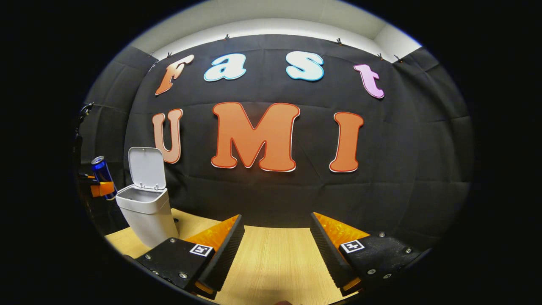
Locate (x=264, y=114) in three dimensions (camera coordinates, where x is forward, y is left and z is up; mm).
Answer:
(516, 25, 186)

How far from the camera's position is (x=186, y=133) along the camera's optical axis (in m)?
0.551

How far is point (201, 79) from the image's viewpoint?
527mm

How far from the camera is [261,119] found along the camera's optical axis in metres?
0.518

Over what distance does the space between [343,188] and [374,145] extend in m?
0.286

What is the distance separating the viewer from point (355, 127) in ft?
1.689

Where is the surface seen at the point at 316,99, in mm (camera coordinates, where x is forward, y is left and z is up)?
(511, -191, 271)

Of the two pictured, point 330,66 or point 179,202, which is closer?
point 330,66

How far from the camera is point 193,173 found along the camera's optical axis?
22.47 inches

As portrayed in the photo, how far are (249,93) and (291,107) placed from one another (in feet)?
0.636

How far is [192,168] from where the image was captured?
568 mm

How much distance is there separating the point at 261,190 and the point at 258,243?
27.8cm

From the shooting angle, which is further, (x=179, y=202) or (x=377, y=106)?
(x=179, y=202)

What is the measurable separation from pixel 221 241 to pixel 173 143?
2.176ft

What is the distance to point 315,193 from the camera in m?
0.553

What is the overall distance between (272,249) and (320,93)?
2.563 ft

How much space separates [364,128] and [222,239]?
2.222 feet

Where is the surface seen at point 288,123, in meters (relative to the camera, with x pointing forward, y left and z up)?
(0.516, -0.070, 0.147)

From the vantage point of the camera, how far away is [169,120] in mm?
537

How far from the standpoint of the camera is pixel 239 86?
52.1 centimetres
